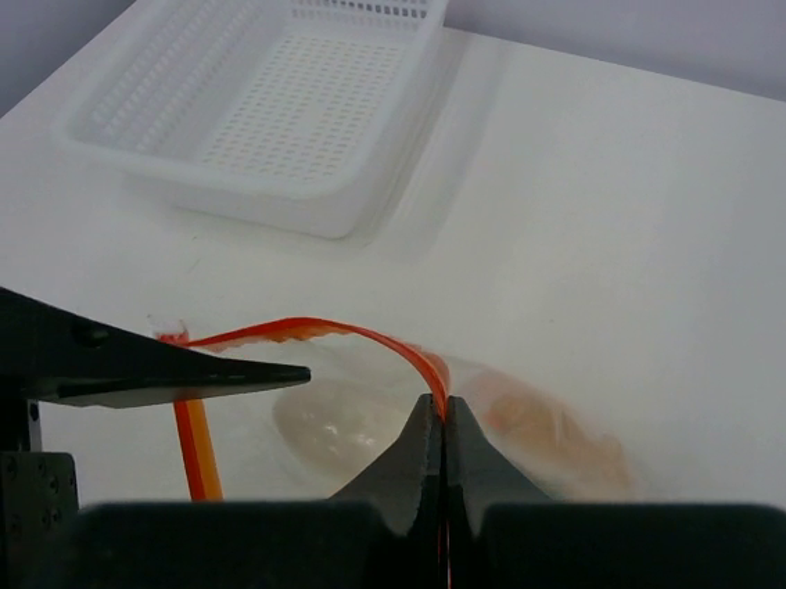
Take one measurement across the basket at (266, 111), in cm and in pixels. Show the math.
Actual size ~ 31.0 cm
Opposite edges: (58, 119), (422, 119)
Apparent size = 422 - 58 = 364 px
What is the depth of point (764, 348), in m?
0.41
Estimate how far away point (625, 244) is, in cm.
46.0
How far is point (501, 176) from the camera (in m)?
0.50
